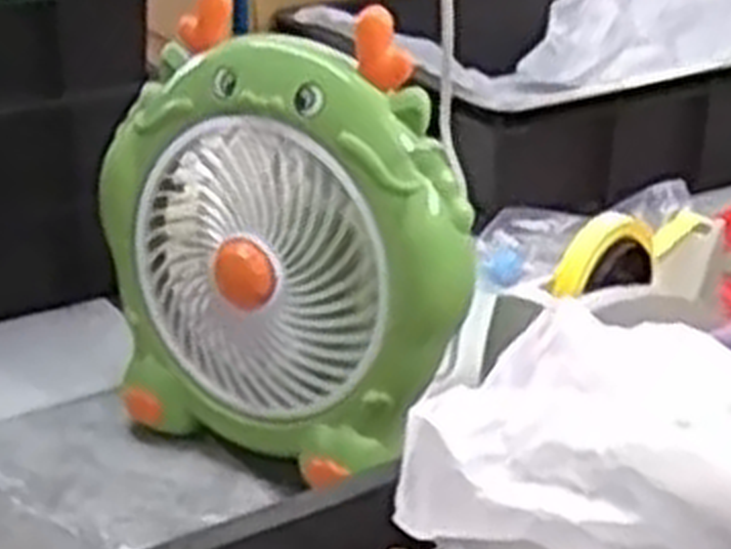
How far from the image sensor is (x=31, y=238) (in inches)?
46.44

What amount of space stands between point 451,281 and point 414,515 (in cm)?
17.5

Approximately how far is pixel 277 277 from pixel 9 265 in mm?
442

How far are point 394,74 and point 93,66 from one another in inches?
17.22

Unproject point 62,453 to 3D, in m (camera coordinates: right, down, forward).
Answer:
(-0.208, 0.123, 0.924)

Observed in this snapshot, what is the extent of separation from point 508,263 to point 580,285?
0.247m

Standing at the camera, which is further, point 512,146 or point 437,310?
point 512,146

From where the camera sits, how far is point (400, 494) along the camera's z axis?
623mm

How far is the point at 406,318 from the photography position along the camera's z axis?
0.772 m

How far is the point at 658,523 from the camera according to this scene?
2.014 ft

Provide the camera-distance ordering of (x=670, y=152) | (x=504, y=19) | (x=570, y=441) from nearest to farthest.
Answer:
1. (x=570, y=441)
2. (x=670, y=152)
3. (x=504, y=19)

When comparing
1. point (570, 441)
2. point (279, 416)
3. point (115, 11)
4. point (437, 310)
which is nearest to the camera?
point (570, 441)

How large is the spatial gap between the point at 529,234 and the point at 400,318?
437 millimetres

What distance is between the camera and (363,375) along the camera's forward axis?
31.53 inches

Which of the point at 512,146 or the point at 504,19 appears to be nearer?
the point at 512,146

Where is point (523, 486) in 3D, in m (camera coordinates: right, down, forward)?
(0.070, 0.095, 0.619)

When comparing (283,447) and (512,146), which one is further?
(512,146)

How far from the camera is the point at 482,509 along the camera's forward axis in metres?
0.615

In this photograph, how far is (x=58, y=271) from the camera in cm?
120.3

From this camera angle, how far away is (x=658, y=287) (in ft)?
3.171

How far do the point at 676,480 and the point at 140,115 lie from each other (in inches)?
16.89

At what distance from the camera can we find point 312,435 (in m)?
0.832

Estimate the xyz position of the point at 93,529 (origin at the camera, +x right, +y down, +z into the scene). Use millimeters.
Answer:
(-172, 161, 850)
